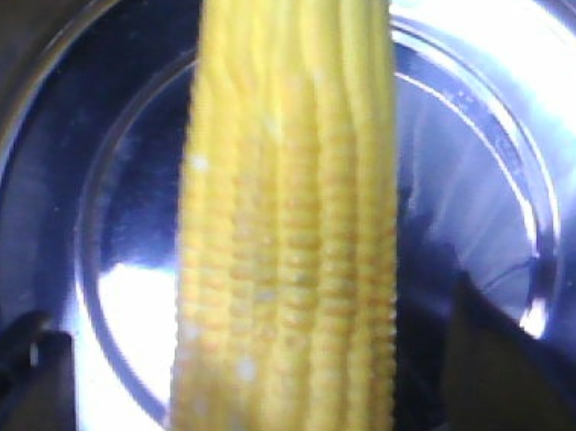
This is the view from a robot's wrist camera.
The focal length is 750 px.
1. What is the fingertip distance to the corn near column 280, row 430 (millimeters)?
Roughly 18 millimeters
